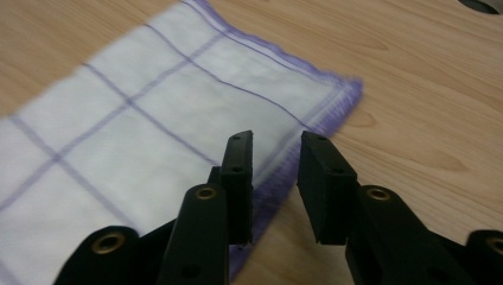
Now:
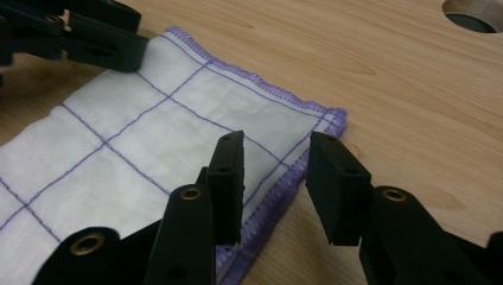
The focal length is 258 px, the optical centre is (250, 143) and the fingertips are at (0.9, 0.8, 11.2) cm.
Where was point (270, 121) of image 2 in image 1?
[291, 87]
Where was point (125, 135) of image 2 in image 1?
[149, 96]
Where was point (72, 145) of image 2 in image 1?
[98, 103]
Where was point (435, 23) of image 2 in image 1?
[445, 3]
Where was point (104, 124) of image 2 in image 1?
[128, 83]
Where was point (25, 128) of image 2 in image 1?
[51, 85]
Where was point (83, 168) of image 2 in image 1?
[110, 125]
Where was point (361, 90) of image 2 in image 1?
[374, 64]
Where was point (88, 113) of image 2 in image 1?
[111, 72]
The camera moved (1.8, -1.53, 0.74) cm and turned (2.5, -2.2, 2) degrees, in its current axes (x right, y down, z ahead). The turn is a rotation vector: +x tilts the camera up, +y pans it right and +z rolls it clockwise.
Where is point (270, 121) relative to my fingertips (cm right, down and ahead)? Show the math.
Same point in image 1: (291, 87)
Lens distortion: small
With the camera's turn undone = (291, 87) rotated by (-2.5, 2.2, -2) degrees = (299, 97)
Parallax in x = 299 − 270 = 29 px
Pixels from centre = 299 − 250 = 49 px
Depth = (focal length × move right − pixels from centre × move ahead) / parallax = (258 × 1.8 − 49 × 0.74) / 29 = (464.4 − 36.26) / 29 = 428.14 / 29 = 14.8 cm
Right of the camera = (x − centre x) × depth / focal length = (270 − 250) × 14.8 / 258 = 1.1 cm
Down from the camera = (y − centre y) × depth / focal length = (121 − 143) × 14.8 / 258 = -1.3 cm
Offset = (right, down, depth) − fingertips = (1.1, -1.3, 14.8) − (0.9, 0.8, 11.2) = (0.2, -2.1, 3.6) cm
Between the fingers? no
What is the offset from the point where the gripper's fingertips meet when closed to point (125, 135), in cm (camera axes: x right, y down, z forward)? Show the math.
Same point in image 1: (149, 96)
Lens distortion: small
With the camera's turn undone = (149, 96) rotated by (-2.5, 2.2, -2) degrees = (160, 111)
Parallax in x = 160 − 125 = 35 px
Pixels from centre = 160 − 250 = -90 px
Depth = (focal length × move right − pixels from centre × move ahead) / parallax = (258 × 1.8 − (-90) × 0.74) / 35 = (464.4 − (-66.6)) / 35 = 531 / 35 = 15.2 cm
Right of the camera = (x − centre x) × depth / focal length = (125 − 250) × 15.2 / 258 = -7.4 cm
Down from the camera = (y − centre y) × depth / focal length = (135 − 143) × 15.2 / 258 = -0.5 cm
Offset = (right, down, depth) − fingertips = (-7.4, -0.5, 15.2) − (0.9, 0.8, 11.2) = (-8.3, -1.3, 4.0) cm
Between the fingers? no
